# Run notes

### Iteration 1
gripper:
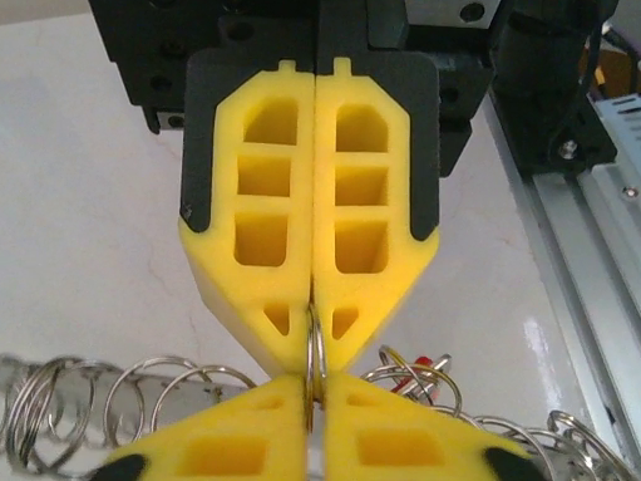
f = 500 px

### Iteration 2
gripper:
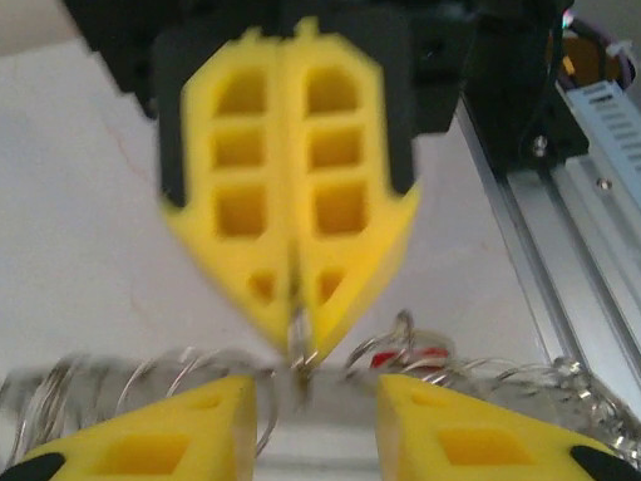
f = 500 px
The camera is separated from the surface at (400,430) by 7.2 cm.
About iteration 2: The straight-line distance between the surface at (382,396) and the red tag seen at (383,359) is 21.9 cm.
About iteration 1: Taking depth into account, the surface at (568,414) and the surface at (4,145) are 51.3 cm apart.
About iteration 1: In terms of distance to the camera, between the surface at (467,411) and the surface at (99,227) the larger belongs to the surface at (99,227).
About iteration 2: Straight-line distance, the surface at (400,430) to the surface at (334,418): 22.5 cm.
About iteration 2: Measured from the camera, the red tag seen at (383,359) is 30.0 cm away.
